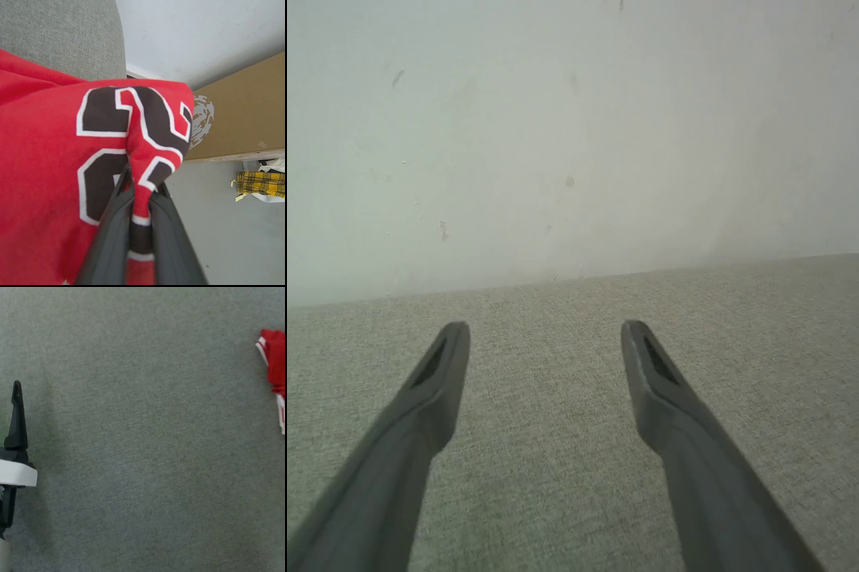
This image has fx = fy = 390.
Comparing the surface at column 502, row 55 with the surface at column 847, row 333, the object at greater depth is the surface at column 502, row 55.
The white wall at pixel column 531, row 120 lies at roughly 34.3 cm from the camera.
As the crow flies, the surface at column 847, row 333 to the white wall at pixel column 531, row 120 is 29.2 cm.
